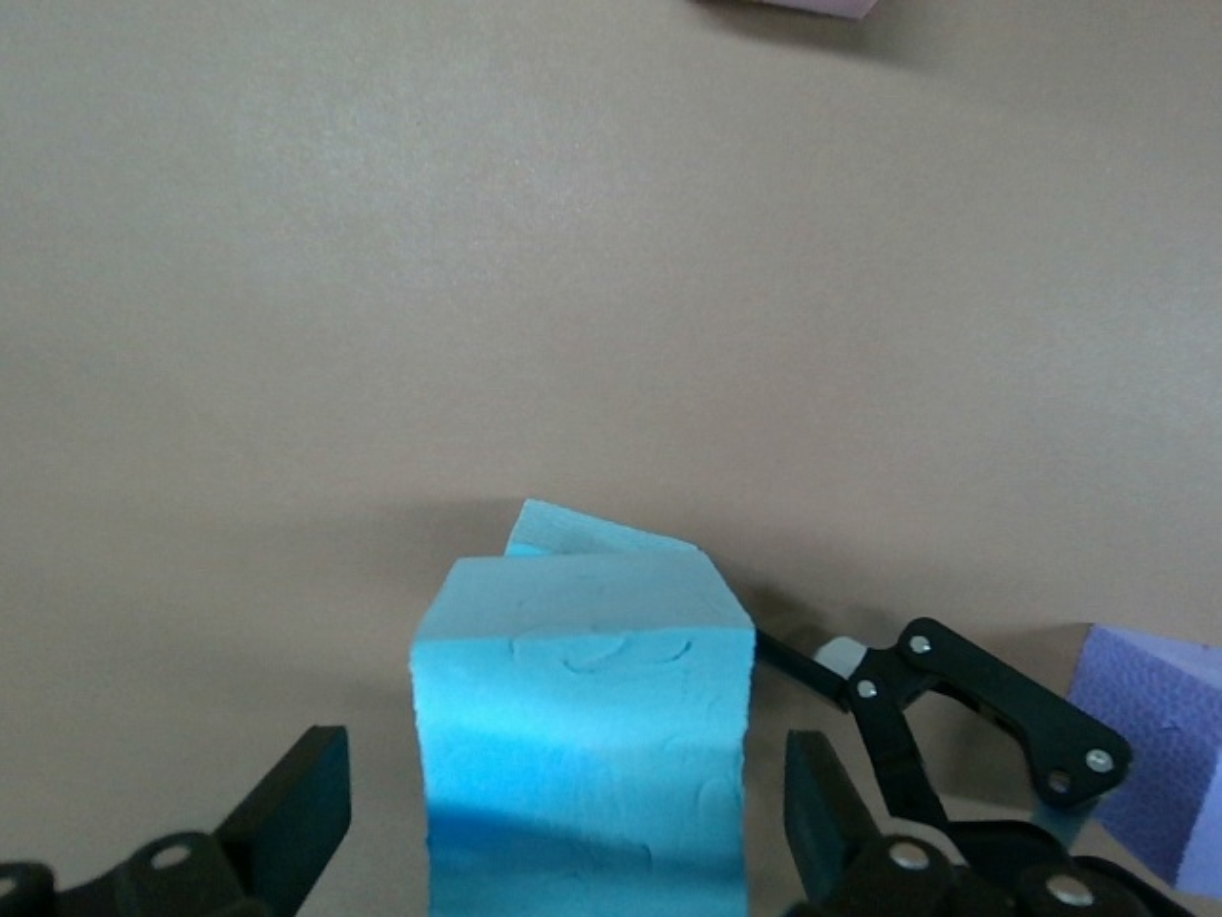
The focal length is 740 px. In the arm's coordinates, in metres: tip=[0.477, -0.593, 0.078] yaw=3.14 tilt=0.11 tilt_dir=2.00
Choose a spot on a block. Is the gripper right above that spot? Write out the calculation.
Block: pixel (1152, 686)
Where the gripper would land: (570, 746)
Offset right in the image ≈ 0.179 m
Offset up in the image ≈ -0.022 m (as if seen from straight overhead; perspective puts the point's pixel above the landing spot)
Image right, in the arm's axes = (cos(yaw), sin(yaw)) = (cos(3.14), sin(3.14)) = (-1.000, 0.002)
Image up, in the arm's axes = (-sin(yaw), cos(yaw)) = (-0.002, -1.000)
Move = offset right × image right + offset up × image up = 0.179 × (-1.000, 0.002) + (-0.022) × (-0.002, -1.000) = (-0.179, 0.022) m
Goal = tip + move = (0.477, -0.593) + (-0.179, 0.022) = (0.298, -0.571) m
Length of the move = √((-0.179)² + 0.022²) = 0.180 m
Lined up (within 0.02 m)? 0.180 ≥ 0.02, so no
